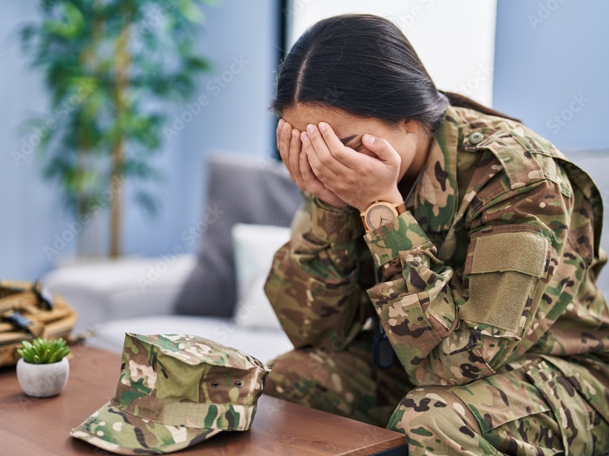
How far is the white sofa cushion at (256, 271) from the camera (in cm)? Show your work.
Opposite edges: (261, 225), (254, 328)
True size ≈ 29.3 cm
Size in the image = √((261 − 254)² + (328 − 225)²) = 103 px
Focal length ≈ 750 px
Distance = focal length × true size ÷ size in the image = 750 × 29.3 ÷ 103 = 213.3 cm
